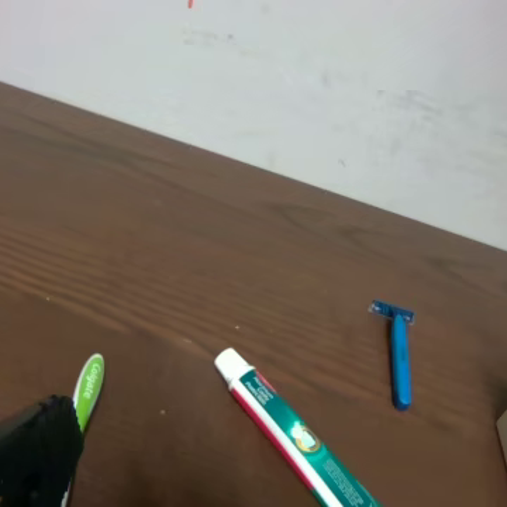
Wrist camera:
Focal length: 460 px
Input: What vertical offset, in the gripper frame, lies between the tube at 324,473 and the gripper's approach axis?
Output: down: 14.9 centimetres
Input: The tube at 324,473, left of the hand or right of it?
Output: right
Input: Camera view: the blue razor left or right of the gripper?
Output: right
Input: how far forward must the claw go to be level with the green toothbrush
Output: 13.1 centimetres
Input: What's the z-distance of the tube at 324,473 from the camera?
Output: 25.4 centimetres
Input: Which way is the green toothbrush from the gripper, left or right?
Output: left
